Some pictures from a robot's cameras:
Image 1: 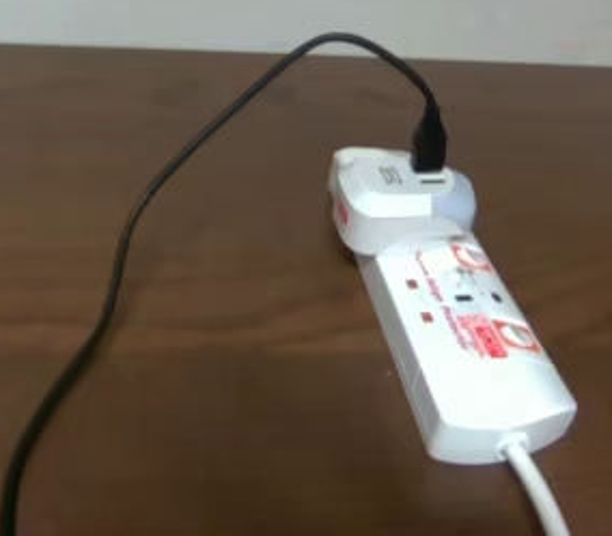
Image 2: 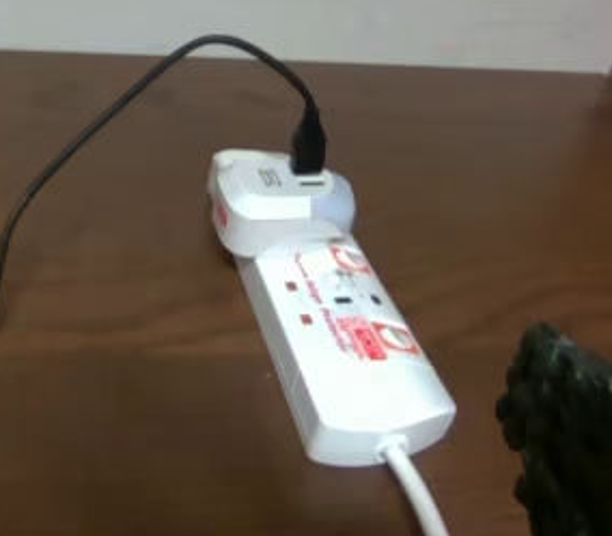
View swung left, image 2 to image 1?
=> yes
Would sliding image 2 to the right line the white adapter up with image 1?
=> yes
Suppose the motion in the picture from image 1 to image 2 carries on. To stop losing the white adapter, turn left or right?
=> left
